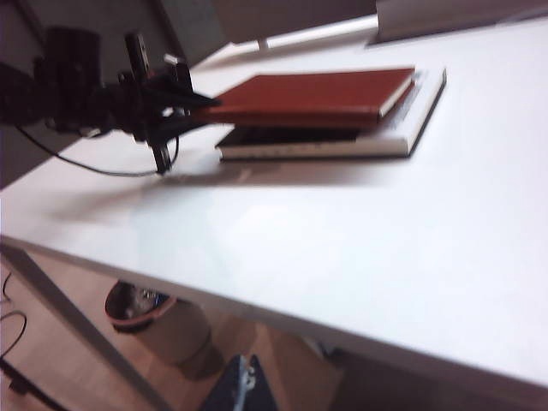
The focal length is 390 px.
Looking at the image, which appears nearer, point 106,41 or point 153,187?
point 153,187

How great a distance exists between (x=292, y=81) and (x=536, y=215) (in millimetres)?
311

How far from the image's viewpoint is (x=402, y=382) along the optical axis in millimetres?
958

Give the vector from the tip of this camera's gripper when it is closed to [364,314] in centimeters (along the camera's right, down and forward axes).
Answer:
(6.3, 3.3, 15.2)

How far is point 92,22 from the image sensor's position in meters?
2.942

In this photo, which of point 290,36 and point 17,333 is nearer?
point 290,36

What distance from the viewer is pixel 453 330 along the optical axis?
0.723 ft

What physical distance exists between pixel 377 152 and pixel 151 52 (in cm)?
343.5

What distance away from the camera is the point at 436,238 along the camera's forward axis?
28.0 centimetres

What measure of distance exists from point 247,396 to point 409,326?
0.170m

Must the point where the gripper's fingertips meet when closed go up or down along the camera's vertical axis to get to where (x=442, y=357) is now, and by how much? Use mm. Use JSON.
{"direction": "down", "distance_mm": 46}

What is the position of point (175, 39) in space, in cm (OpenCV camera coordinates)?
(-93.0, -147.2, 350.1)

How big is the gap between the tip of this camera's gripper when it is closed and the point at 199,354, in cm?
123.5

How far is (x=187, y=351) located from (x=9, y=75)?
0.973m

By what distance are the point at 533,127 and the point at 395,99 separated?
4.84 inches

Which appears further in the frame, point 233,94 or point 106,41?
point 106,41

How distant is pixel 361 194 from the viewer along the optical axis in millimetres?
351

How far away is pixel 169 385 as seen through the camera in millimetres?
1171

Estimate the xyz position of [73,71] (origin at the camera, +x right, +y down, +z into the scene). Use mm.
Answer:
(-235, -151, 446)

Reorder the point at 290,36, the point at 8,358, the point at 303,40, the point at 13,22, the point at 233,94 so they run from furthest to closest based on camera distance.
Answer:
the point at 13,22, the point at 8,358, the point at 290,36, the point at 303,40, the point at 233,94

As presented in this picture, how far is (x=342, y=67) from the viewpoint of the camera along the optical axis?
653 millimetres

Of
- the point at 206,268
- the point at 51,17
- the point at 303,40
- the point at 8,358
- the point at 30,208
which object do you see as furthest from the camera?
the point at 51,17

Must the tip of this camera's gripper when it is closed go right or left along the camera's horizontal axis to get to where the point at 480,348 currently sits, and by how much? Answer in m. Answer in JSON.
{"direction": "right", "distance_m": 0.116}

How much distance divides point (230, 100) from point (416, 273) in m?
0.295

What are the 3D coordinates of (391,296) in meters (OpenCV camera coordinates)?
(0.073, 0.060, 0.252)

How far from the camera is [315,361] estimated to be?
3.525 feet

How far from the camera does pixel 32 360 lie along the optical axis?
1.472m
